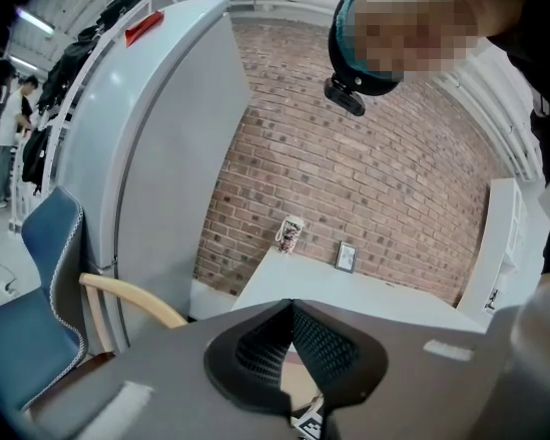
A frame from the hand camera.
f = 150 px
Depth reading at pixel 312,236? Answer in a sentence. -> I'd say 30.5 inches.
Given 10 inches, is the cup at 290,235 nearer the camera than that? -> No
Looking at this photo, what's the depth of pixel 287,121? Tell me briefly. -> Close to 29.5 inches.
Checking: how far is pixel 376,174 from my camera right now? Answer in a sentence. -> It's roughly 28.4 inches from the lens.
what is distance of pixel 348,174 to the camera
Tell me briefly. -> Approximately 29.1 inches.
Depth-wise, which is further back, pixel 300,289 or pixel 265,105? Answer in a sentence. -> Pixel 265,105, it's more distant.
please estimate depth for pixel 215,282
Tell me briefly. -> Around 33.1 inches.
